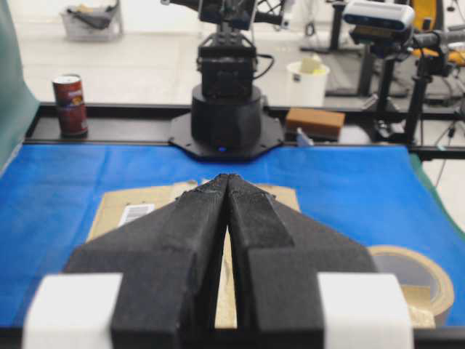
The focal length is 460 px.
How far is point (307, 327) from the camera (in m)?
0.060
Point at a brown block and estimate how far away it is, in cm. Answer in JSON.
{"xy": [315, 121], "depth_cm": 84.4}
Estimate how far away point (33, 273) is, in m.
0.516
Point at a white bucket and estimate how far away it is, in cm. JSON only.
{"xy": [307, 83], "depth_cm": 252.6}
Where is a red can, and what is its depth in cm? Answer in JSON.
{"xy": [70, 105], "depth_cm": 82.2}
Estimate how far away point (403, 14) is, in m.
0.700
